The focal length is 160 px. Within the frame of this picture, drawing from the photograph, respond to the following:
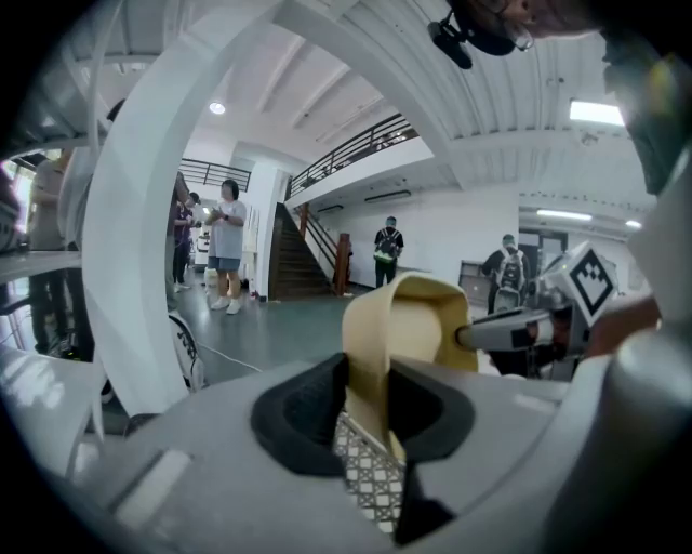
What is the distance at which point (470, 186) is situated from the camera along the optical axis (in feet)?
8.004

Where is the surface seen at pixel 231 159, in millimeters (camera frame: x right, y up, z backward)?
(-4132, 4032, -4189)

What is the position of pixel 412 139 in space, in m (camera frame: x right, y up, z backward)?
(0.921, 2.062, -1.947)

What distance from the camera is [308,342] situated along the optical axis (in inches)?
53.30

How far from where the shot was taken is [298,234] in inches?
162.74

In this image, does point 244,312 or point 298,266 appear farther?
point 298,266

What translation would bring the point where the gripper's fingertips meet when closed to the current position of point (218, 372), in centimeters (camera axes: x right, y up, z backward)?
(-82.5, -54.7, -64.6)

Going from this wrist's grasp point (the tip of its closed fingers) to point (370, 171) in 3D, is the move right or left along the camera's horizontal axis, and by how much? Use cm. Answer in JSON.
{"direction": "right", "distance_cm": 32.5}

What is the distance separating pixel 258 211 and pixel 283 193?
12.233 ft

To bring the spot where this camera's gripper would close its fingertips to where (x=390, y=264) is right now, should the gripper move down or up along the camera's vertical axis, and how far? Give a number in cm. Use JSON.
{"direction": "up", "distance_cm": 25.9}

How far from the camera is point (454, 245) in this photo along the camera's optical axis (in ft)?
8.942

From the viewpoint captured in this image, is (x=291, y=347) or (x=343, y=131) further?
(x=343, y=131)

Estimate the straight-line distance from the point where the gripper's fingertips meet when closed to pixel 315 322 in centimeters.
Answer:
179.4

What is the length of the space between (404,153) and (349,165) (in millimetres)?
1237

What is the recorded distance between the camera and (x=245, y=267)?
283.3 cm

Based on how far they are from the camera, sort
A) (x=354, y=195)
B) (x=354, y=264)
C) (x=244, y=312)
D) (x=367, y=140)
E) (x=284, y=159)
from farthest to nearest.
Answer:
(x=284, y=159)
(x=354, y=264)
(x=354, y=195)
(x=367, y=140)
(x=244, y=312)

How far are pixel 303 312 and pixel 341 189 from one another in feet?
8.720

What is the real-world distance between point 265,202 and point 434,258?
124.18 inches

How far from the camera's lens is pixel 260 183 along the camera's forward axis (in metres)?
2.805

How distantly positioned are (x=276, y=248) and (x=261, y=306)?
85.2cm

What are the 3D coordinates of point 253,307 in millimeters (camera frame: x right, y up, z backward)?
(-1252, -412, -1891)

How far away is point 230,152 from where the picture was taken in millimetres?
3899

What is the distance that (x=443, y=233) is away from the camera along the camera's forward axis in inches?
112.80

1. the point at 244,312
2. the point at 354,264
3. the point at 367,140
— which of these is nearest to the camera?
the point at 244,312

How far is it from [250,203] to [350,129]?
429.0cm

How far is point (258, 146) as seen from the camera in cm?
435.0

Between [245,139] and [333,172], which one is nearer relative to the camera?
[333,172]
